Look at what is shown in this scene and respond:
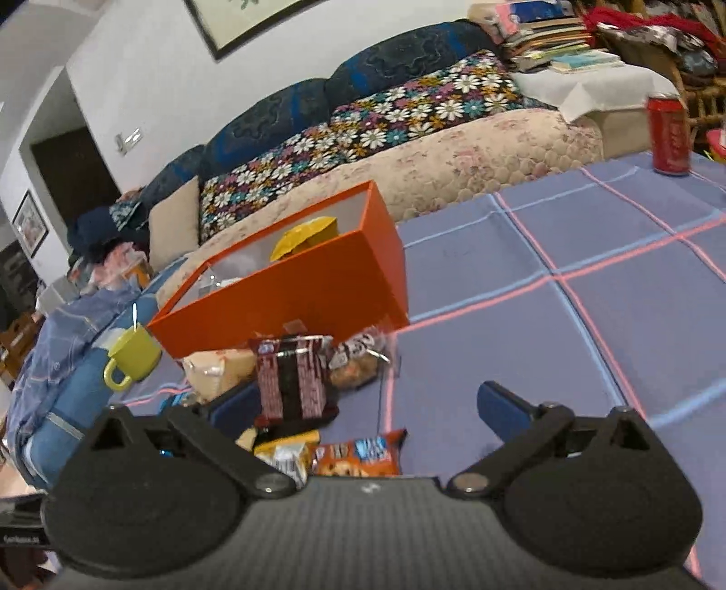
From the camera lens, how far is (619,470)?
1.92 inches

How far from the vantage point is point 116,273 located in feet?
4.276

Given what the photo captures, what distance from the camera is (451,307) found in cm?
30.1

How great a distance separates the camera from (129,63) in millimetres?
1365

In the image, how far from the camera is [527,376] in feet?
0.673

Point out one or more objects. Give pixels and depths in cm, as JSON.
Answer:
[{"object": "dark red-and-white wrapped bar", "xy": [291, 381], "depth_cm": 24.5}, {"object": "yellow packet", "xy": [304, 236], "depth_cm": 35.0}, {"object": "orange box", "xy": [291, 291], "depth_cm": 28.7}]

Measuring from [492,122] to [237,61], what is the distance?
4.693ft

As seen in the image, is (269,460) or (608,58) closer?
(269,460)

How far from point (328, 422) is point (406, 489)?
0.209m

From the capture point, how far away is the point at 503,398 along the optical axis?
10.8 cm

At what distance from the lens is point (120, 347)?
0.497 m

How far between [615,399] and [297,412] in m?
0.218

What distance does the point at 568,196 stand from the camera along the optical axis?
37.2cm

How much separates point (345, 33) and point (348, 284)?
1.656m

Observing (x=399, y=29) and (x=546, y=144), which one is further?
(x=399, y=29)

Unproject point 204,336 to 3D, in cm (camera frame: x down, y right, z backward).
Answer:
(3.7, -17.9, -32.6)

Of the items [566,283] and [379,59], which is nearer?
[566,283]

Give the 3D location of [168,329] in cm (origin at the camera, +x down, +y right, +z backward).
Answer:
(3.1, -23.0, -32.8)
